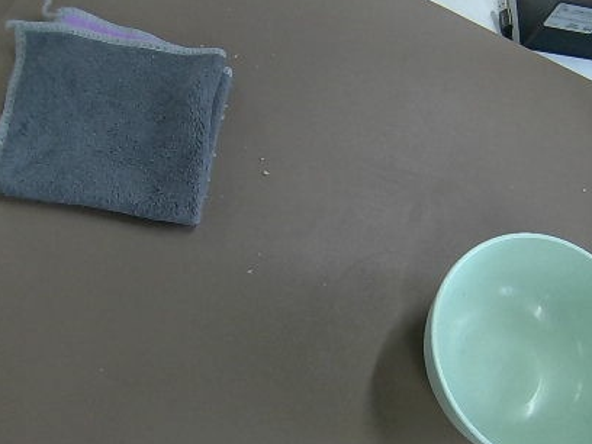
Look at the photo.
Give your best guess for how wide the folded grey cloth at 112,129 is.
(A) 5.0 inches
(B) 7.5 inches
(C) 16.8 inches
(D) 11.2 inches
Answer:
A
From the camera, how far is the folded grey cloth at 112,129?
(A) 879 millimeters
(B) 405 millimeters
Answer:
B
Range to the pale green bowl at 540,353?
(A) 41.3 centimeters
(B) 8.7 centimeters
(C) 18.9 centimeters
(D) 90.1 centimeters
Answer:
A
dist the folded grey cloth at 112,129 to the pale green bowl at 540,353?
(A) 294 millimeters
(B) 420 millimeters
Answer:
A
